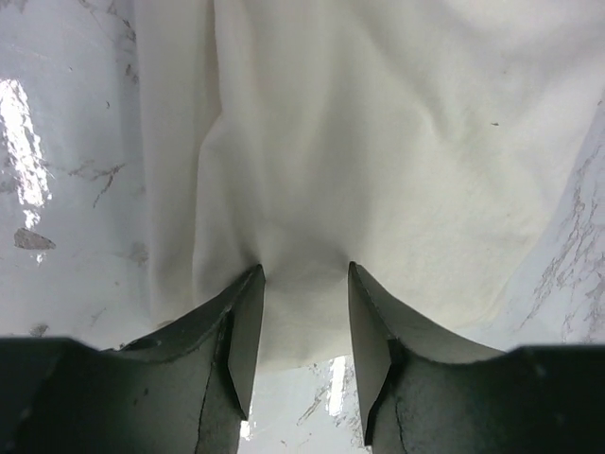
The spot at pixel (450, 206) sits 7.7 in from the camera.
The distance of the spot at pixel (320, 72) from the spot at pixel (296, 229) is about 2.5 in.
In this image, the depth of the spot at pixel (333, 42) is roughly 5.3 in.
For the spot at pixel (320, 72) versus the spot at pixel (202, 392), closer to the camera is the spot at pixel (202, 392).
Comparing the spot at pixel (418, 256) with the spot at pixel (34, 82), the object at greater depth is the spot at pixel (418, 256).
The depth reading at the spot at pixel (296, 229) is 6.2 in.
